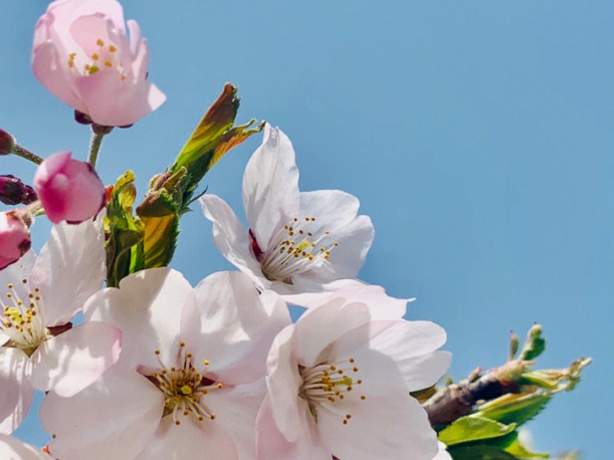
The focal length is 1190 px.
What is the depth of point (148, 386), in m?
0.17
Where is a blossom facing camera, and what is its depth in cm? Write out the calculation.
Position in the image: (94, 60)
Opposite edges: (52, 2), (138, 120)
Size in the image = √((138 - 52)² + (120 - 2)²) = 146 px
Actual size ≈ 2.2 cm
Distance = focal length · actual size / size in the image = 1190 · 2.2 / 146 = 17.9 cm
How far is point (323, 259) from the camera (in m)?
0.22
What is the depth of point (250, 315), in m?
0.17
